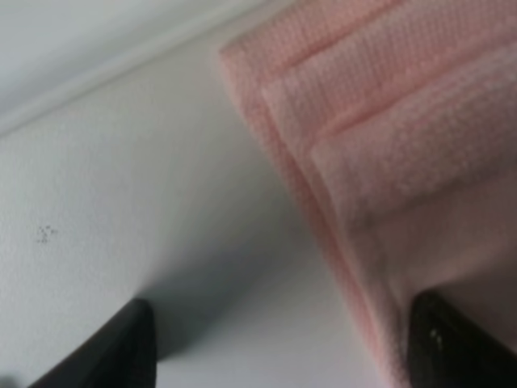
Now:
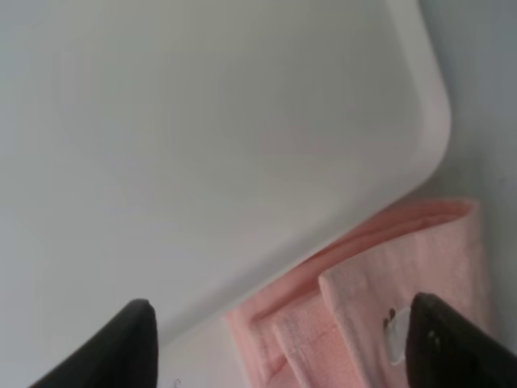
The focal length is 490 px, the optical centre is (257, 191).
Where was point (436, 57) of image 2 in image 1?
out of view
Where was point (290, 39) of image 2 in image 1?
out of view
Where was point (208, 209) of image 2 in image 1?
out of view
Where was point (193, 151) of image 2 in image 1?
out of view
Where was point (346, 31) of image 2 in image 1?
out of view
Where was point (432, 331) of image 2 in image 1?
on the gripper
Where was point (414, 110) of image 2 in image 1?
out of view
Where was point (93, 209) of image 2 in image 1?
out of view
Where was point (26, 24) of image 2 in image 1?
out of view
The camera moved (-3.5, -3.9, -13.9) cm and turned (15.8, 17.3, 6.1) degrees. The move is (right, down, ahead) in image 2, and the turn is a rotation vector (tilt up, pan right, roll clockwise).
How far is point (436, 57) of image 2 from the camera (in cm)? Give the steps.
Match in image 1: out of view, so can't triangulate
Depth by eye ≈ 25.5 cm
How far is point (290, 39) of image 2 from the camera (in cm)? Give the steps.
Match in image 1: out of view, so can't triangulate
Depth by eye ≈ 22.5 cm
